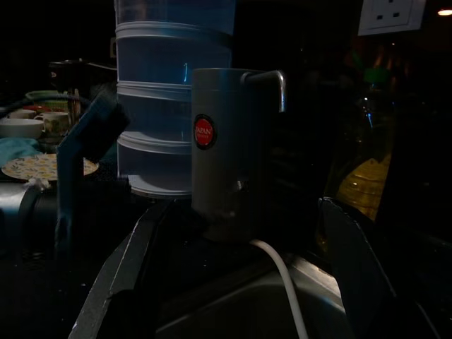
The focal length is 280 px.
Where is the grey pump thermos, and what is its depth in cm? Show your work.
Location: (226, 166)
Edges: (238, 241), (239, 69)
Size in pixels = √((239 - 238)² + (241 - 69)²) = 172 px
Physical size ≈ 23.6 cm
Depth = focal length × physical size / size in pixels = 280 × 23.6 / 172 = 38.4 cm
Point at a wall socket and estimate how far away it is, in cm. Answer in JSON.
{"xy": [384, 16], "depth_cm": 38.4}
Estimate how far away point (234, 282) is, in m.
0.37
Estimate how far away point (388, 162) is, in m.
0.36
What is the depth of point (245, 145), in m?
0.37
